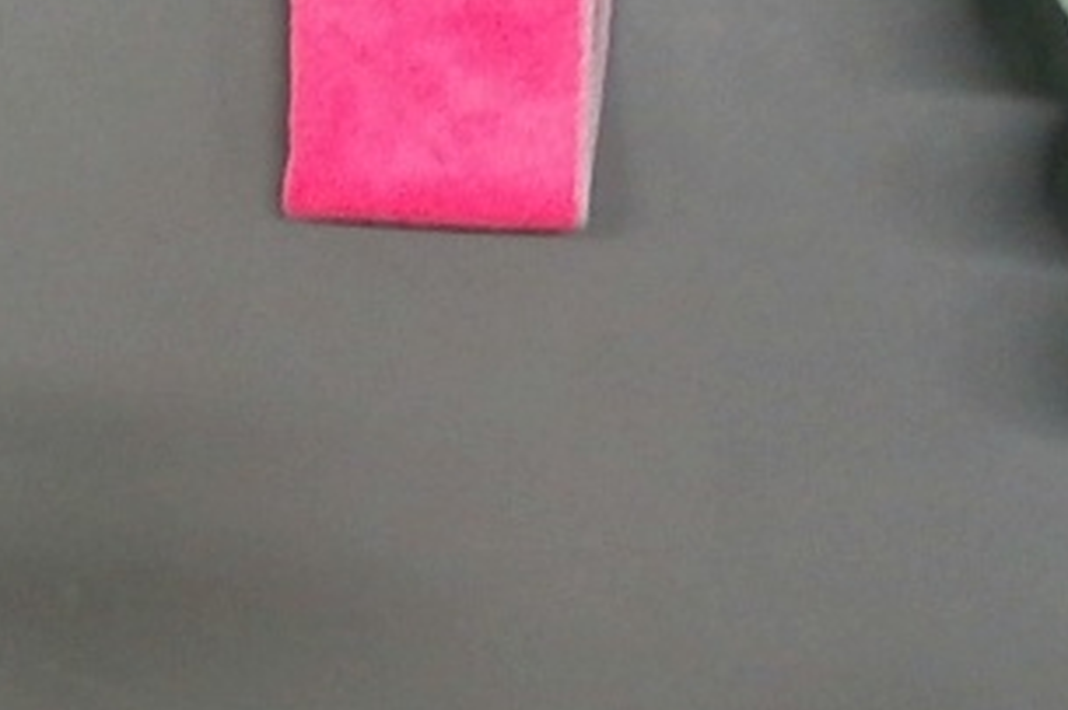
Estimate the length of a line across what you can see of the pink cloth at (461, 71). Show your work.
Real size ≈ 12.1 cm
Edges: (290, 64), (602, 78)
Size in pixels = √((602 − 290)² + (78 − 64)²) = 312 px
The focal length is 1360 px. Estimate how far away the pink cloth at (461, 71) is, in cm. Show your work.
Distance from the camera = focal length × real size ÷ size in pixels = 1360 × 12.1 ÷ 312 = 52.7 cm
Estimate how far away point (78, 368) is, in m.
0.579
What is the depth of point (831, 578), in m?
0.570
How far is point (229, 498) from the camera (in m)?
0.585
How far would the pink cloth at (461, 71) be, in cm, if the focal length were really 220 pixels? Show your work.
Distance from the camera = focal length × real size ÷ size in pixels = 220 × 12.1 ÷ 312 = 8.5 cm
